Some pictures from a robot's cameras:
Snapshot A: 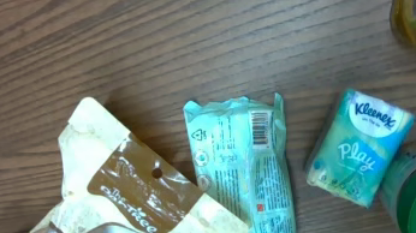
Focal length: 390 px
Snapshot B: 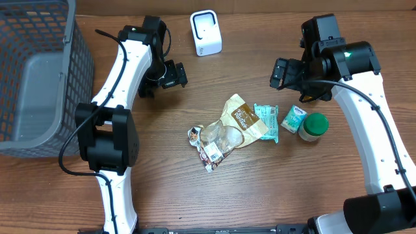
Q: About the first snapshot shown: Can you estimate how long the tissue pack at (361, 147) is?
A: Looks like 7.4 cm.
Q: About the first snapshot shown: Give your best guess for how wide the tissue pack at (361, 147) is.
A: My estimate is 5.0 cm.
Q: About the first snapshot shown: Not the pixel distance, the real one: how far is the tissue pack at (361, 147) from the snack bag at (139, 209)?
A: Roughly 16.5 cm in a straight line.
